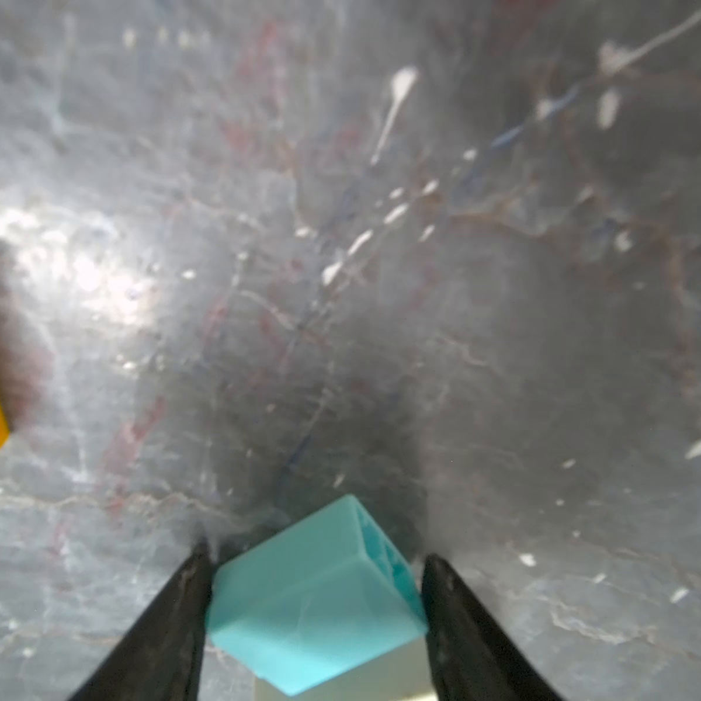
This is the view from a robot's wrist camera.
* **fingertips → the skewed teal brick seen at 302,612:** 1.3 cm
